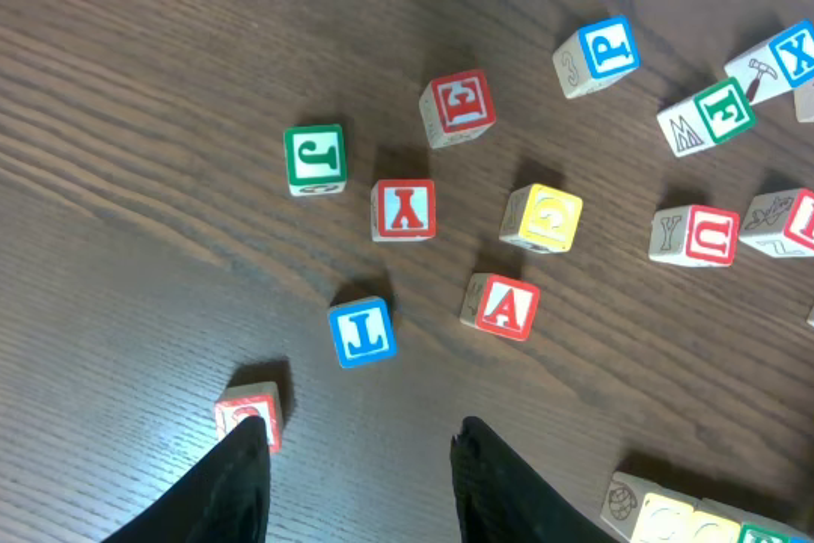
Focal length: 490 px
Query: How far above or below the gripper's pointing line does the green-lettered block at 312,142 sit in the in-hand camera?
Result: up: 0.8 in
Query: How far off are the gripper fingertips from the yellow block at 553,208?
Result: 8.2 in
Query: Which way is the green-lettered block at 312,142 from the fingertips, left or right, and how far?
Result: left: 0.9 in
